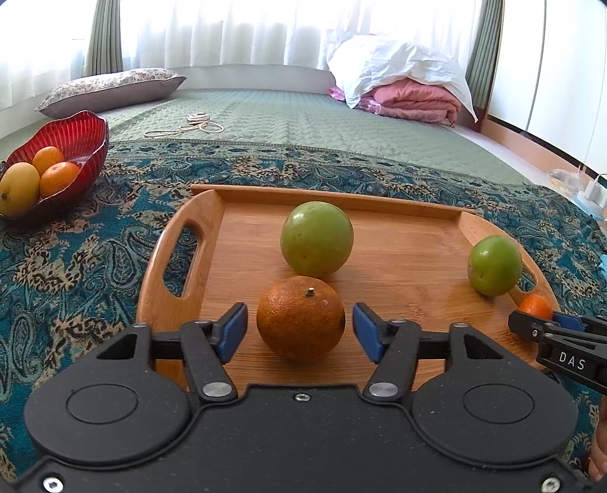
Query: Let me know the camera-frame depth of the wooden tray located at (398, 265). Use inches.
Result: Maybe 10.2in.
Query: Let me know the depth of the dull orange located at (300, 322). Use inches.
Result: Maybe 5.8in.
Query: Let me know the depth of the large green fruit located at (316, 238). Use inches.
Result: Maybe 8.0in.
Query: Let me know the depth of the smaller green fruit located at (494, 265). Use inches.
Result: Maybe 8.3in.
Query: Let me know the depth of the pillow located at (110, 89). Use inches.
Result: Maybe 33.2in.
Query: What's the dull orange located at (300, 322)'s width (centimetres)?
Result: It's about 5.1cm across.
